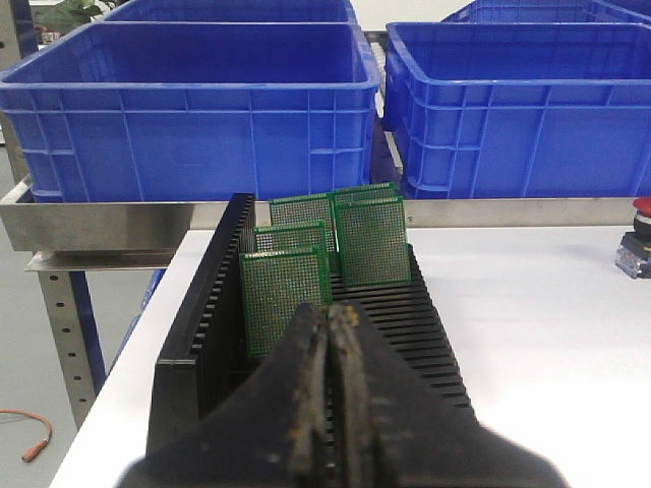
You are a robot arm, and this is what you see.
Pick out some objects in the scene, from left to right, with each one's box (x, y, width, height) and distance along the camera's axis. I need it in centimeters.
1. blue plastic crate: [0, 22, 379, 179], 55.0 cm
2. orange cable: [0, 409, 53, 54], 125.7 cm
3. black slotted rack: [332, 246, 142, 169], 39.7 cm
4. blue plastic crate: [384, 23, 267, 175], 56.4 cm

